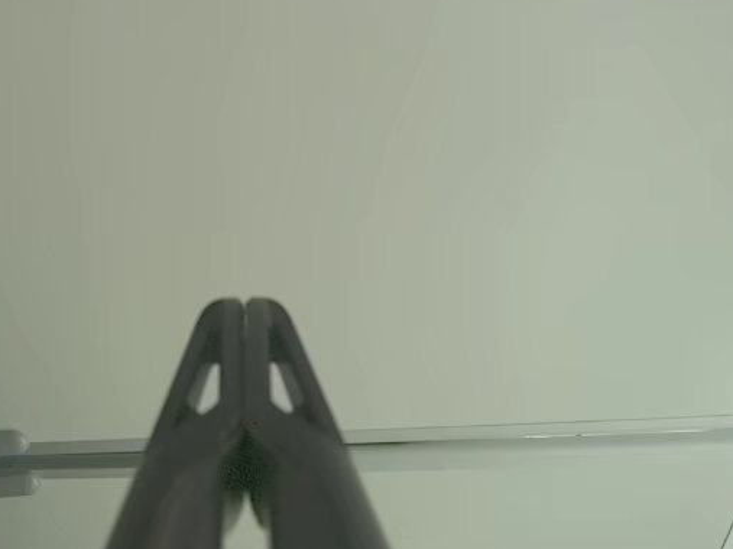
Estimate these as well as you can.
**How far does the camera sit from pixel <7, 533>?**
The depth is 96.1 cm.

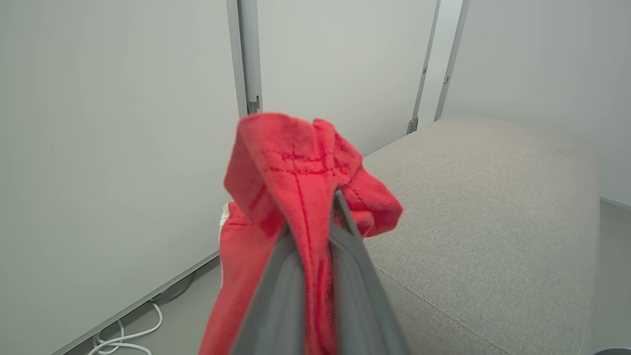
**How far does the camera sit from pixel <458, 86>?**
The depth is 127.4 cm.

